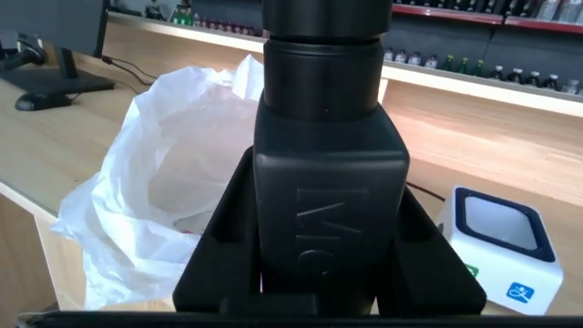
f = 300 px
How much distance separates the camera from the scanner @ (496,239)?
11.3 in.
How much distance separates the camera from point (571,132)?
19.2 in.
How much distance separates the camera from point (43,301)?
45.6 in.
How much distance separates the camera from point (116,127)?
21.5 in.
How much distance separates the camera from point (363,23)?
2.6 in.
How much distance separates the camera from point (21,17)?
28.3 in.
